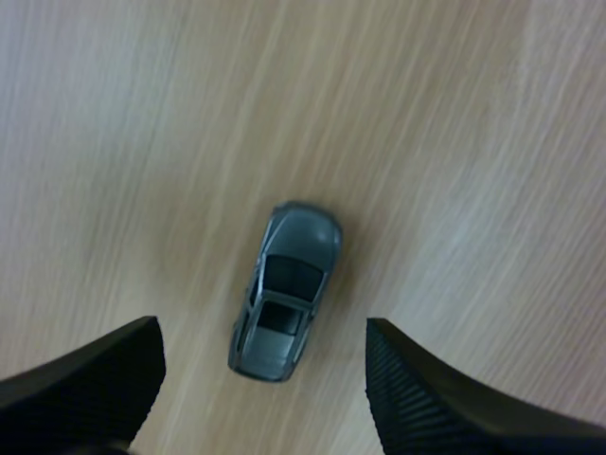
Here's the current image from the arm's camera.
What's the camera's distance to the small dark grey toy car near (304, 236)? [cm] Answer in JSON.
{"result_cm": 12.1}

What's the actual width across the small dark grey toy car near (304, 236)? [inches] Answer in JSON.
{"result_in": 1.0}

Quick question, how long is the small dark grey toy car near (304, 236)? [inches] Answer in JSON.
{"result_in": 2.5}

